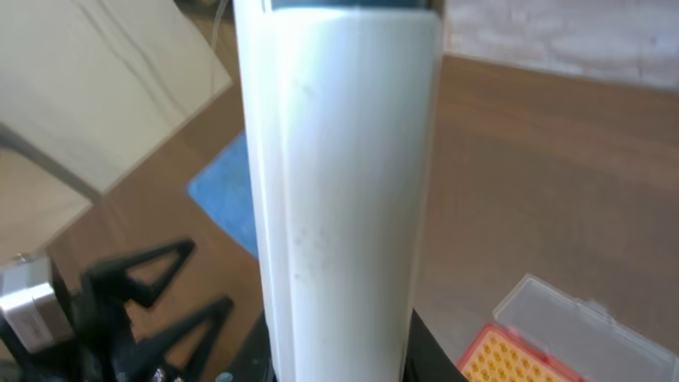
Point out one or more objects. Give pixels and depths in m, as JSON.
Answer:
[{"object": "box", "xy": [530, 356], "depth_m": 0.277}, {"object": "pipette", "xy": [340, 191], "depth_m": 0.049}]

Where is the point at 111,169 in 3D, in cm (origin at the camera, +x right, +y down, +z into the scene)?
(-93.1, -9.8, 142.4)

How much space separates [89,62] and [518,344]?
159.8 cm

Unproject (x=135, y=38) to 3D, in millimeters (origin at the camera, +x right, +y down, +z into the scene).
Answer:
(-799, -611, 1363)

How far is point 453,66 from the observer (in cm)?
59.8

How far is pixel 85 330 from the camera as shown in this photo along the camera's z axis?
0.799 ft

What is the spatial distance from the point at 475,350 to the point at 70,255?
725 millimetres

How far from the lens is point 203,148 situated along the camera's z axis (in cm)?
71.2

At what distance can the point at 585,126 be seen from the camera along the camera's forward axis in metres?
0.445

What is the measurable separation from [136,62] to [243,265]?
129.3 cm

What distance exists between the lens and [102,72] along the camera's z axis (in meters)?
1.333

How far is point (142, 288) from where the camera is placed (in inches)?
12.38

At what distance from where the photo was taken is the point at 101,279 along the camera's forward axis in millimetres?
282

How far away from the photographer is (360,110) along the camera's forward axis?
0.149ft

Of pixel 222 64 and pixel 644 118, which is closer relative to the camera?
pixel 644 118

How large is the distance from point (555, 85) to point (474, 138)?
0.471ft

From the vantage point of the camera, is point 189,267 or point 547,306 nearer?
point 547,306

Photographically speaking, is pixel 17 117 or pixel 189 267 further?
pixel 17 117
